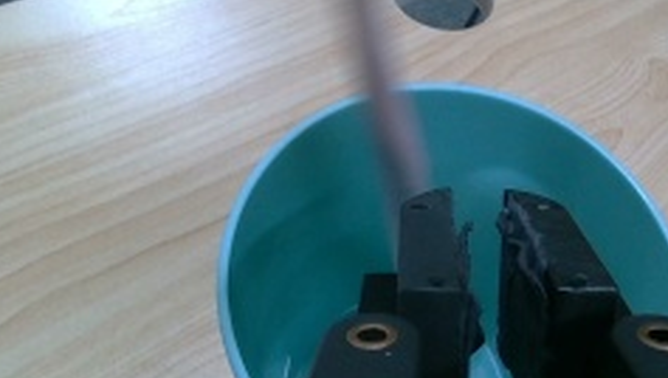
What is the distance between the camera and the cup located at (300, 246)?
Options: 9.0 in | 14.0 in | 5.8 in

5.8 in

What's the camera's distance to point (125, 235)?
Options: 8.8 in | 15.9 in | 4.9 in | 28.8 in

8.8 in

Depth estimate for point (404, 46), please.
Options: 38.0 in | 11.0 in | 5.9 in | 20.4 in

11.0 in

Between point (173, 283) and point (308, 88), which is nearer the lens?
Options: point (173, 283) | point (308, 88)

point (173, 283)

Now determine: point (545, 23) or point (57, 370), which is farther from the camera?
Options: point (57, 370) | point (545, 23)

point (545, 23)

